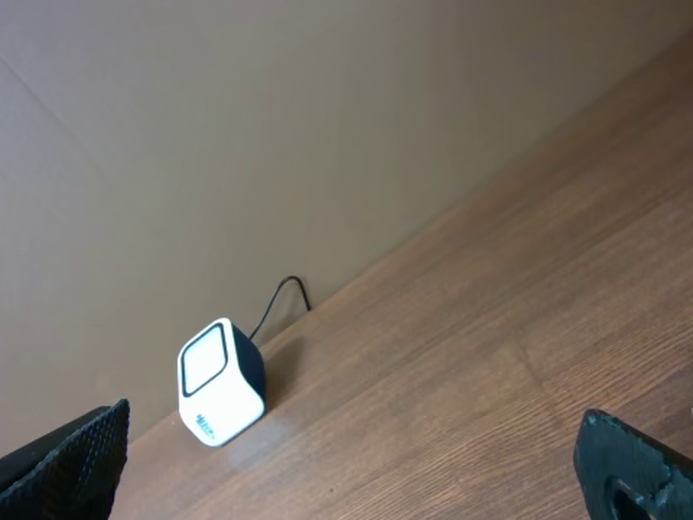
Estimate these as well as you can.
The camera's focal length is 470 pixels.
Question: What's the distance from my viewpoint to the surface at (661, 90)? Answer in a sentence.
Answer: From the viewpoint of this photo, the surface at (661, 90) is 0.490 m away.

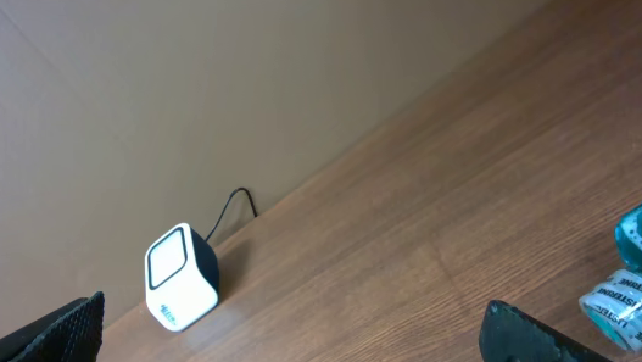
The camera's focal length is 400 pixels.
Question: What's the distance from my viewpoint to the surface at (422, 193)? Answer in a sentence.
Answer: From the viewpoint of this photo, the surface at (422, 193) is 0.429 m away.

